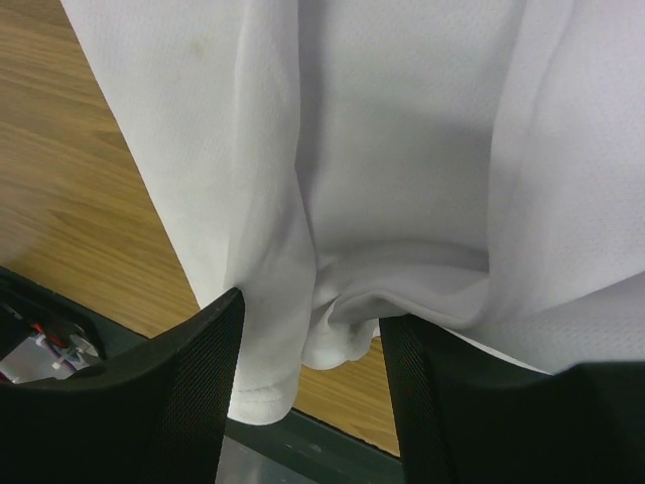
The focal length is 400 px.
The fingertips would come level with the white cloth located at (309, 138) after a forward move of 19 millimetres.
